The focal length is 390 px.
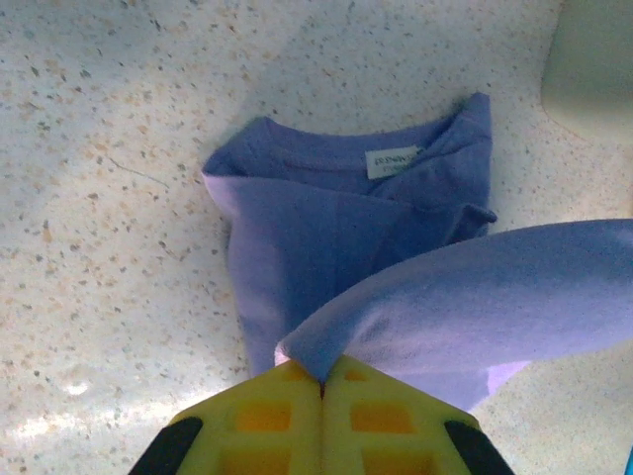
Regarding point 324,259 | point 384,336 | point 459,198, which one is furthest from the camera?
point 459,198

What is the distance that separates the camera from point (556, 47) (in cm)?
29.5

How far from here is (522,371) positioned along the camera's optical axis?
14.67 inches

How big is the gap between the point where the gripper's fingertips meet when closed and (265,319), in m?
0.115

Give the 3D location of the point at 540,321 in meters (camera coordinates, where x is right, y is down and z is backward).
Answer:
(0.067, 0.025, -0.115)

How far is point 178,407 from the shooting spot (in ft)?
0.666

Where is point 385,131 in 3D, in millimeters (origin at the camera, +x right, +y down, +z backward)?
(42, -65, -235)

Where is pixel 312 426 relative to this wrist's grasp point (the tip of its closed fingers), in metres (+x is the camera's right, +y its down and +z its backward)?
(-0.002, -0.004, 0.031)

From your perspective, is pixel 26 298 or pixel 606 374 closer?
pixel 26 298

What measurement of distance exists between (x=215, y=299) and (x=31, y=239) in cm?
8.5

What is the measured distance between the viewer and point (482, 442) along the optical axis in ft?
0.188

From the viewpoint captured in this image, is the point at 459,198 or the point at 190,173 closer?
the point at 190,173

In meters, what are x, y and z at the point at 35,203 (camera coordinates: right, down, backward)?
(-0.115, -0.014, -0.155)

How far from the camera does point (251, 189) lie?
18.8 centimetres

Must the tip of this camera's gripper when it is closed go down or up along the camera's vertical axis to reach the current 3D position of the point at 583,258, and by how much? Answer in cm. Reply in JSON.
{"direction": "up", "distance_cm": 2.8}

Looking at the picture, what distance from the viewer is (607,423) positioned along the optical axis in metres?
0.508

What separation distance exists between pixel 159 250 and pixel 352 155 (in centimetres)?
11.8

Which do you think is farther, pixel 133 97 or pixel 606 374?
pixel 606 374

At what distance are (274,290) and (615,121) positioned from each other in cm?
28.2

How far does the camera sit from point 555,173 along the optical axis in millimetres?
335

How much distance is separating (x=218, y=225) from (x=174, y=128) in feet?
0.165

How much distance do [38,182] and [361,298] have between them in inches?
5.65

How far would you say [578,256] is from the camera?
116mm

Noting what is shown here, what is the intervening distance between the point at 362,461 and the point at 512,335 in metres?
0.076

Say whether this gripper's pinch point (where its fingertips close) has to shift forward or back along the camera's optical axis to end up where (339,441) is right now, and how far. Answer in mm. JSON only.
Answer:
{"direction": "back", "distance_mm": 35}

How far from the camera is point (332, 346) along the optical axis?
0.267 ft

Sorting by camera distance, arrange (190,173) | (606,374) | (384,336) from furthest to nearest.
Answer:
1. (606,374)
2. (190,173)
3. (384,336)
